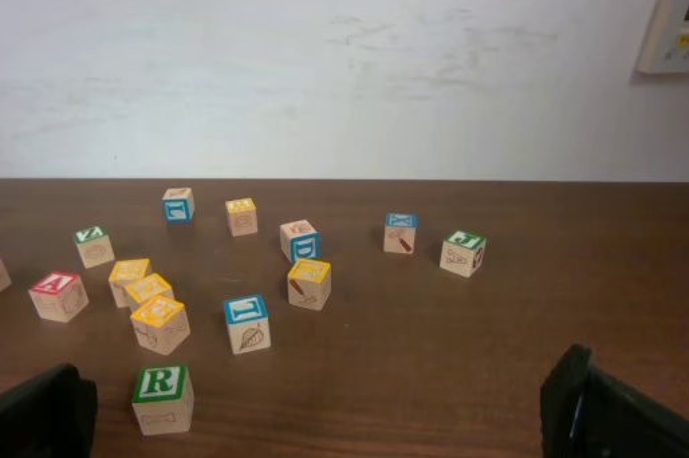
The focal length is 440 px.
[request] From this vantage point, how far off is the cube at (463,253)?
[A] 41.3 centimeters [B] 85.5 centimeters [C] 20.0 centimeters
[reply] A
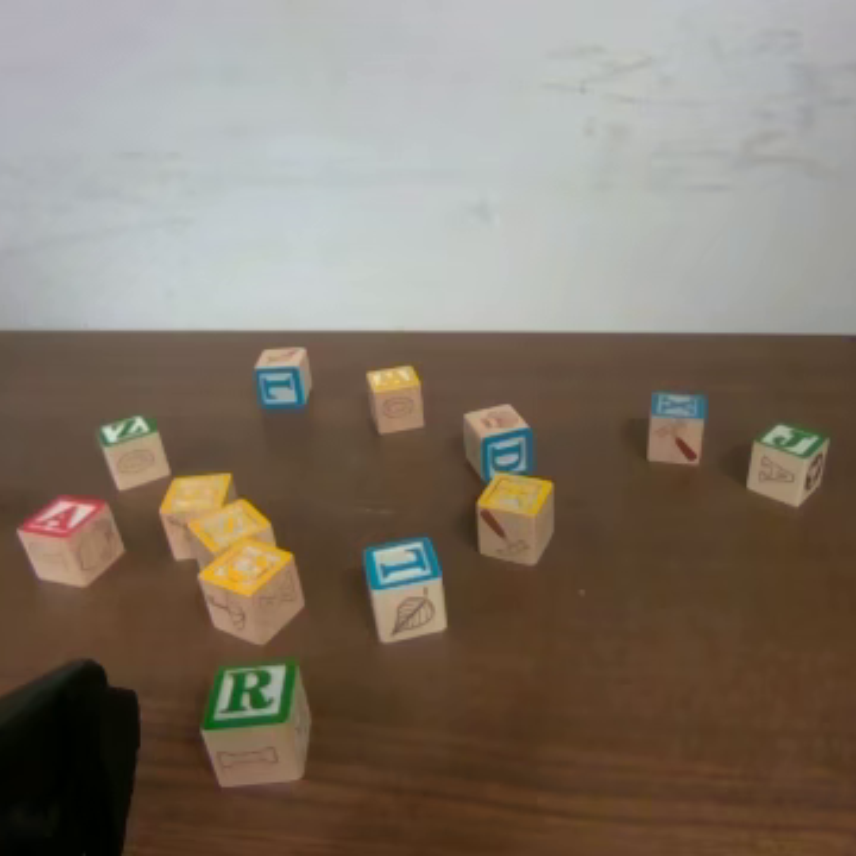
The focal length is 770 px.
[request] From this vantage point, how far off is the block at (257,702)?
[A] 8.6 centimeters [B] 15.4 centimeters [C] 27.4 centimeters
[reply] C
